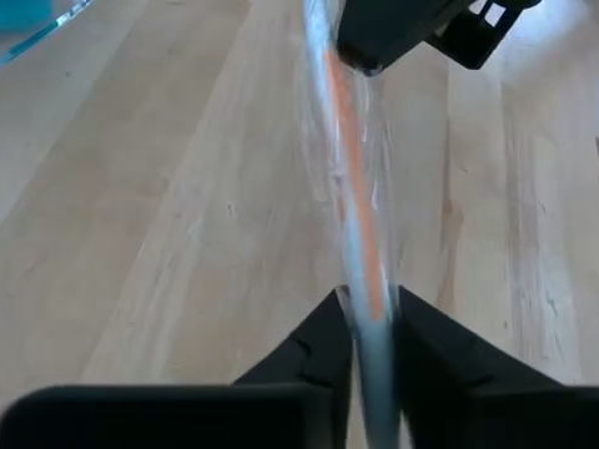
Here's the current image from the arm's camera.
camera depth of pixel (263, 273): 17.8 cm
depth offset pixel (522, 334) relative to pixel (151, 261): 4.0 cm
pixel (522, 334) distance from pixel (263, 273): 14.2 cm
depth at pixel (152, 377): 14.9 cm
camera-to-pixel (80, 363) distance: 14.4 cm
camera range to pixel (474, 147): 25.6 cm
